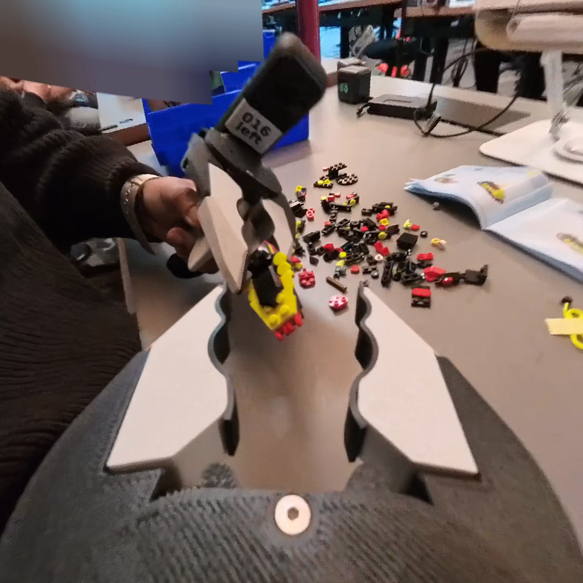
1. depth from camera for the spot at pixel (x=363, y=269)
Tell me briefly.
From where the picture was taken, the spot at pixel (x=363, y=269) is about 29.6 cm away.
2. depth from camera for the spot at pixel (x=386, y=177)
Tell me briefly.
From where the picture was taken, the spot at pixel (x=386, y=177) is about 43.8 cm away.
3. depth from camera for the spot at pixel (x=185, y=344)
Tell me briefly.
From where the picture was taken, the spot at pixel (x=185, y=344) is about 9.3 cm away.
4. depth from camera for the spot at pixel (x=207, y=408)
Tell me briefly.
From where the picture was taken, the spot at pixel (x=207, y=408) is about 7.1 cm away.
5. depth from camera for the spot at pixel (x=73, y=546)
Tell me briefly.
From where the picture was taken, the spot at pixel (x=73, y=546) is about 4.7 cm away.
